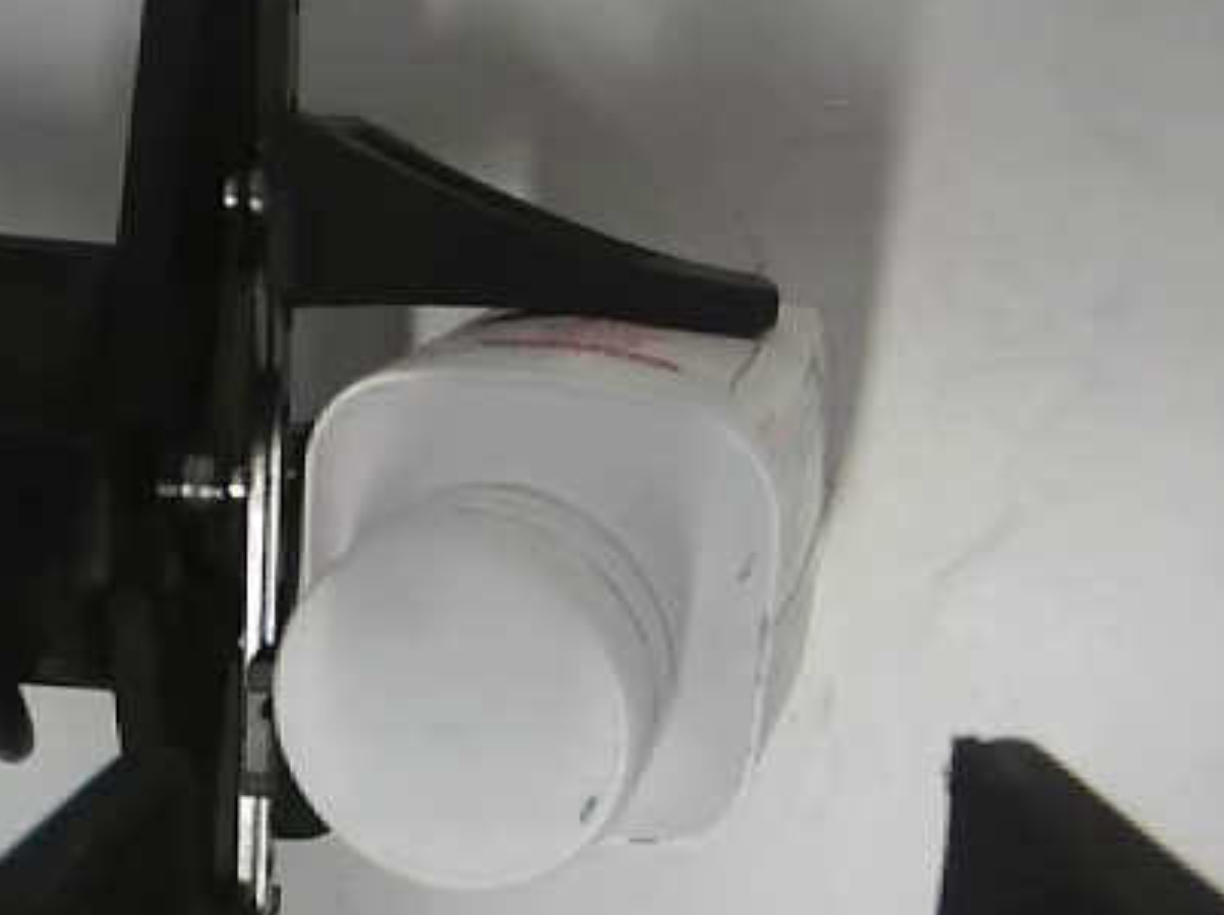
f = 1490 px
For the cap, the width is 4.4 centimetres.
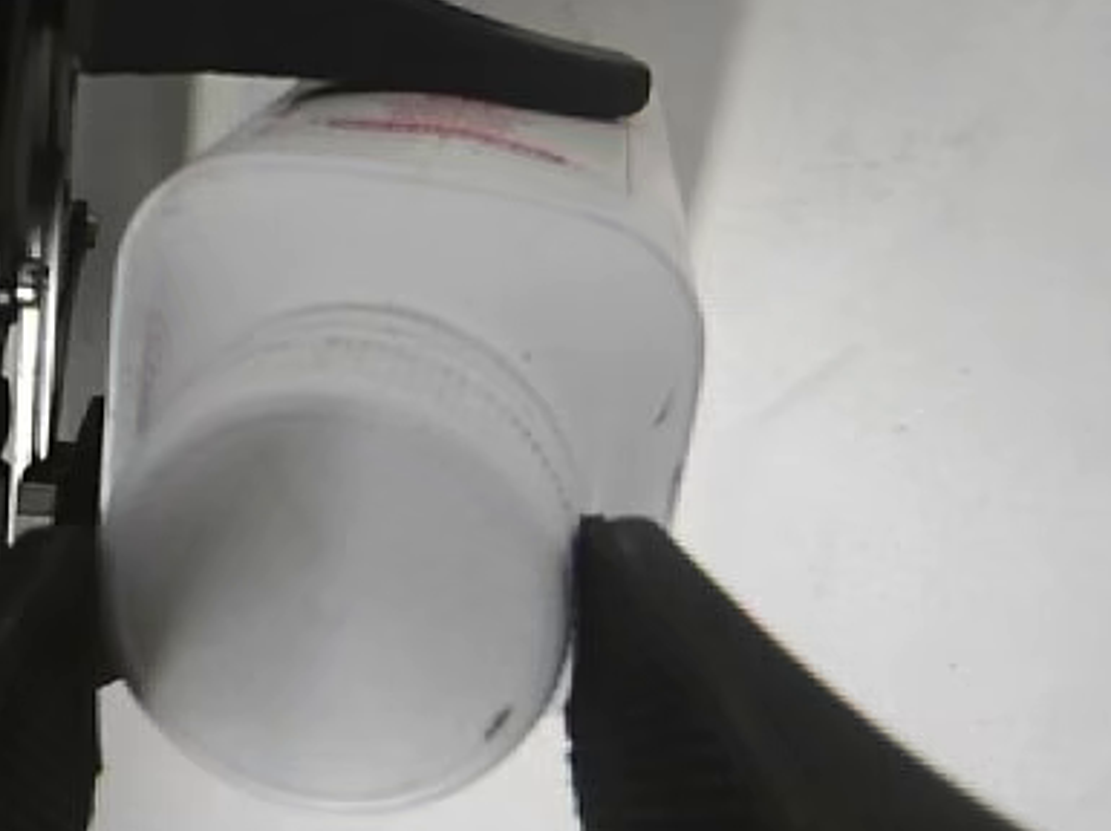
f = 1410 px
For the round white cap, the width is 3.8 centimetres.
